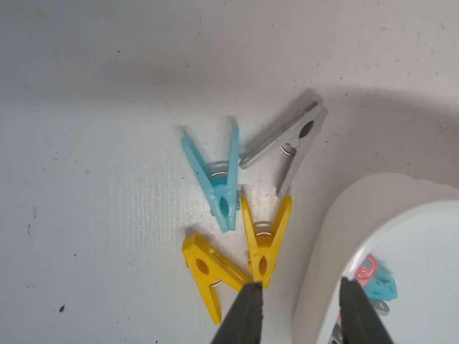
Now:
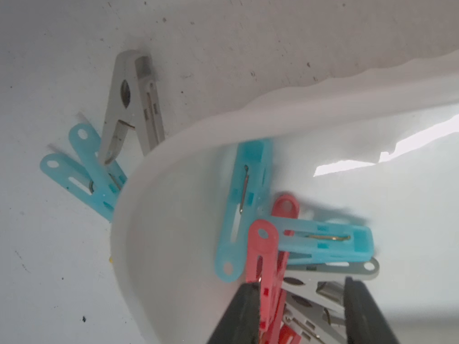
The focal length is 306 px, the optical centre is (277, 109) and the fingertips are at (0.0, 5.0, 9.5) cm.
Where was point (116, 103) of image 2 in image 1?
[293, 131]
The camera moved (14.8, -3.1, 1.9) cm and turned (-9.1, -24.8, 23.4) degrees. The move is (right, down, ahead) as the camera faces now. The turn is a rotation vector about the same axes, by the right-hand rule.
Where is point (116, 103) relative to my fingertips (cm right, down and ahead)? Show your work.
In image 1: (293, 131)
Lens distortion: small
Without the rotation = (293, 131) rotated by (9.1, 24.8, -23.4) degrees = (433, 44)
Parallax in x = 433 - 116 = 317 px
Pixels from centre = 433 - 277 = 156 px
Depth = (focal length × move right - pixels from centre × move ahead) / parallax = (306 × 14.8 - 156 × 1.9) / 317 = (4528.8 - 296.4) / 317 = 4232.4 / 317 = 13.4 cm
Right of the camera = (x - centre x) × depth / focal length = (116 - 277) × 13.4 / 306 = -7.1 cm
Down from the camera = (y - centre y) × depth / focal length = (103 - 109) × 13.4 / 306 = -0.3 cm
From the fingertips = (right, down, depth) - fingertips = (-7.1, -0.3, 13.4) - (0.0, 5.0, 9.5) = (-7.1, -5.3, 3.9) cm
Between the fingers? no
